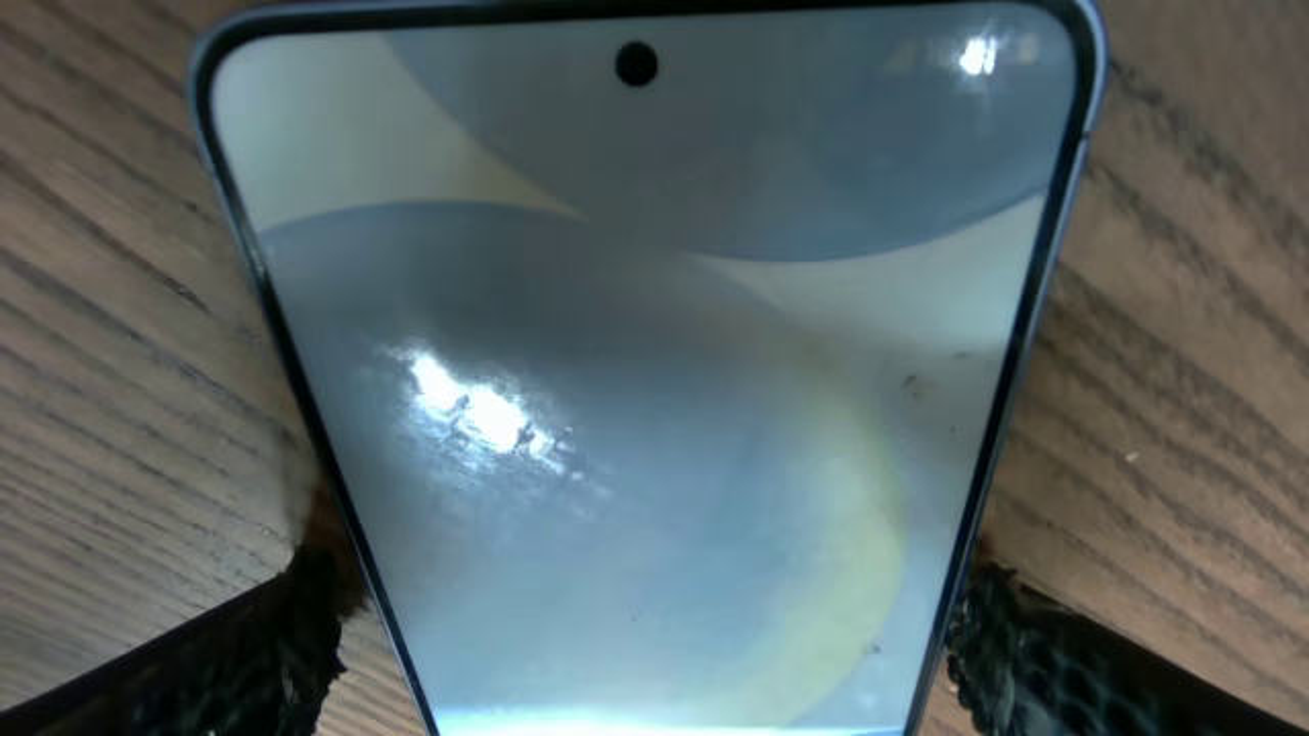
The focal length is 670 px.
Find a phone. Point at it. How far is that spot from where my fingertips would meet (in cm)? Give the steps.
Where the fingertips would meet: at (649, 603), depth ~ 9.5 cm
Phone: at (647, 232), depth ~ 6.5 cm
Ahead = object depth - fingertip depth = 6.5 - 9.5 = -3.0 cm
Right of the fingertips ~ 0.0 cm
Down from the fingertips ~ -4.7 cm
Straight-line distance = sqrt(ahead**2 + right**2 + down**2) = sqrt((-3.0)**2 + 0.0**2 + (-4.7)**2) = 5.6 cm
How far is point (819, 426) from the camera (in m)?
0.077
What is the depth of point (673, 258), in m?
0.066
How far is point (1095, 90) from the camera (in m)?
0.063
